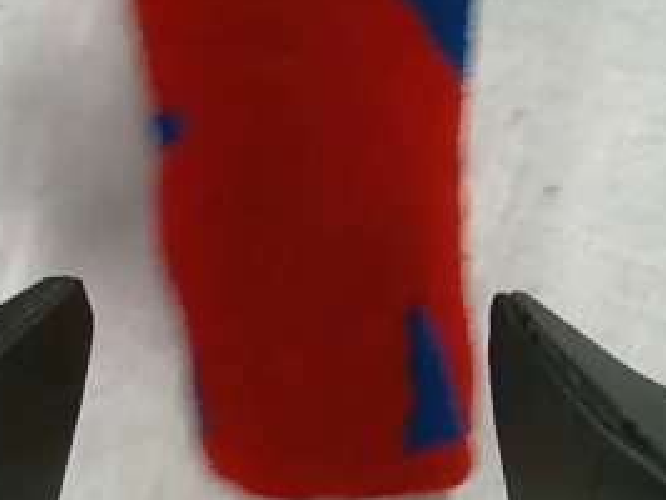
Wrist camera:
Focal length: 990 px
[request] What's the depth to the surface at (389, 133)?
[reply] 16.9 cm
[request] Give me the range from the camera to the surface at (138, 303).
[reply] 22.4 cm
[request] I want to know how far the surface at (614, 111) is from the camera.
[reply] 23.1 cm
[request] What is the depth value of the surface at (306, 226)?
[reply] 16.5 cm
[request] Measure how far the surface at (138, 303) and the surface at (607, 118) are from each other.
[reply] 11.7 cm
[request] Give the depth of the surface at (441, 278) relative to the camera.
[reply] 17.4 cm
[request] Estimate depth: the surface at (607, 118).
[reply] 23.1 cm
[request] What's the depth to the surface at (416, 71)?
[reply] 17.1 cm
